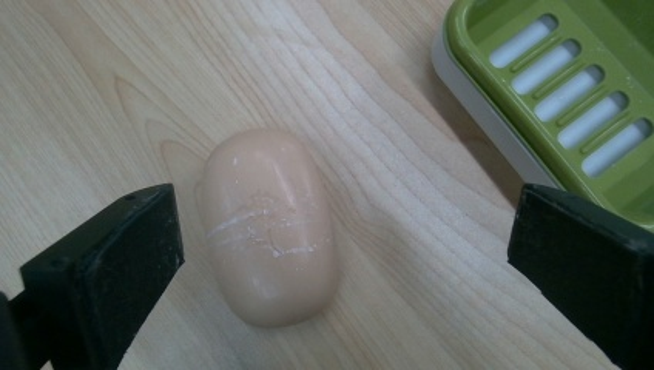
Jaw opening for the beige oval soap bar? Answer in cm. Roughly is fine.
5
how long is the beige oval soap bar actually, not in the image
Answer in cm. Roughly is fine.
9
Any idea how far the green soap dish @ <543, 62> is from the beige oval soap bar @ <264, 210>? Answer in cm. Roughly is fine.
16
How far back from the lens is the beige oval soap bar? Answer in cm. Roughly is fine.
14
